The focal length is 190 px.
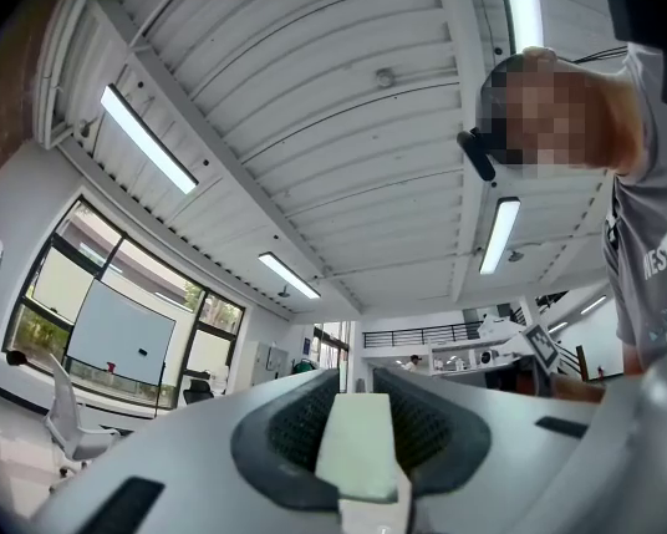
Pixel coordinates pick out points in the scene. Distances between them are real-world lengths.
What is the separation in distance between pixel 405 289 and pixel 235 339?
3521 mm

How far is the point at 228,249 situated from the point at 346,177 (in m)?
2.144

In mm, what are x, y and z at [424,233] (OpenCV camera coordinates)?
(1083, -414, 2088)

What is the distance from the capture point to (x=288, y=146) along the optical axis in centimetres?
144.9

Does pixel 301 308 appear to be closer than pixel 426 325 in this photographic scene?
Yes

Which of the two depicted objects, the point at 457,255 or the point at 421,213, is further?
the point at 457,255

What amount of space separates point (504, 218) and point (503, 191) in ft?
1.352

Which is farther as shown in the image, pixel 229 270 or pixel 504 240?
pixel 229 270

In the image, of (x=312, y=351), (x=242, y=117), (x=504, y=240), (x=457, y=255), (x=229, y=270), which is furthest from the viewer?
(x=312, y=351)

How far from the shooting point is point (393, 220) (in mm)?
2008

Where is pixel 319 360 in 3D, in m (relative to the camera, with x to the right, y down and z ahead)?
(-0.532, 3.227, 6.086)

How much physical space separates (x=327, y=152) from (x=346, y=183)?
34.0cm

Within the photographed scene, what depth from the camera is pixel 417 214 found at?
188.7cm

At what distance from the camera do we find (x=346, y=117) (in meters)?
1.219

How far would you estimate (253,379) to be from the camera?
2896 millimetres

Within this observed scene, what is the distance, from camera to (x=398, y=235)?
85.75 inches

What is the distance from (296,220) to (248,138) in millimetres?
997

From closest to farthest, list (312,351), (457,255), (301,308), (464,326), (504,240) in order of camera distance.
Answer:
(504,240)
(457,255)
(301,308)
(312,351)
(464,326)

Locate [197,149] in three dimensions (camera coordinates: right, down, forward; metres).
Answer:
(-1.306, -1.123, 1.462)

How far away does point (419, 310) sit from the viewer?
3497 mm

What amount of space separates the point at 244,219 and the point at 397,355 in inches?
337.72

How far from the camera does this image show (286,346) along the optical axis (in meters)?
4.476

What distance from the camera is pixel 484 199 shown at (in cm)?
154.9
